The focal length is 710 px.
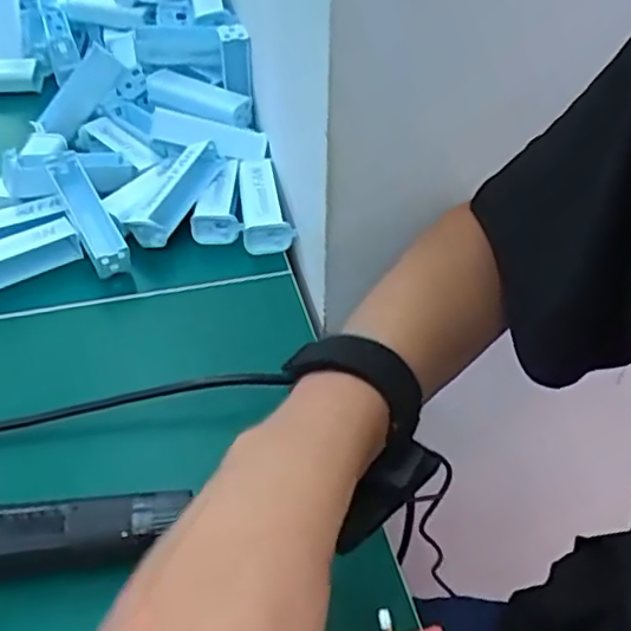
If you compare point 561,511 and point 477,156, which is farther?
point 561,511

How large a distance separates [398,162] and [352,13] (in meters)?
0.120

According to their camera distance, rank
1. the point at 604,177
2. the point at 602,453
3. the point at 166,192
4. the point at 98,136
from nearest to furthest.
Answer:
the point at 604,177
the point at 166,192
the point at 98,136
the point at 602,453

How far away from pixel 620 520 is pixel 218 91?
1.971ft

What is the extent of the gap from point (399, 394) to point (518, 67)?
305 millimetres

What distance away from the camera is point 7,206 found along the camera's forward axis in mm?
584

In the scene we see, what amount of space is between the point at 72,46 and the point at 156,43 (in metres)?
0.125

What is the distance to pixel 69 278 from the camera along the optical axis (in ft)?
1.816

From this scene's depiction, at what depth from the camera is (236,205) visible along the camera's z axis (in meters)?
0.604

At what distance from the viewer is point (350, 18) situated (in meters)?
0.381

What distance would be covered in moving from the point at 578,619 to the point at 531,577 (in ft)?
1.245

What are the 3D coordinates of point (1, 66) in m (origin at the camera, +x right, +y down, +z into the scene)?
(-0.350, -0.277, 0.772)

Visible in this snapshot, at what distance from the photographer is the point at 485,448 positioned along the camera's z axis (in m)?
0.746

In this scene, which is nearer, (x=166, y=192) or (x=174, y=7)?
(x=166, y=192)

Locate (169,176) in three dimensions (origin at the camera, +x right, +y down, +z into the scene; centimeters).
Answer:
(-12.3, -11.7, 59.1)

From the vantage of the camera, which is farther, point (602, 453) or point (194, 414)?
point (602, 453)

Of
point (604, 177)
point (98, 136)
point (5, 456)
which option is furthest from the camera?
point (98, 136)

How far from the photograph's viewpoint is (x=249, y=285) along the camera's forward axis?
55.4 centimetres

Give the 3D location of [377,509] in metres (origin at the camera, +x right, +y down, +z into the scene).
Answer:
(0.028, 0.088, 0.323)

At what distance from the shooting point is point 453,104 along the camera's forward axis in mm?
486

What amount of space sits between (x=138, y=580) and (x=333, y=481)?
0.260ft

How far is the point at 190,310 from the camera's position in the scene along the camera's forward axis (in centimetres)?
56.1

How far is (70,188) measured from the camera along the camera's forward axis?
1.879ft
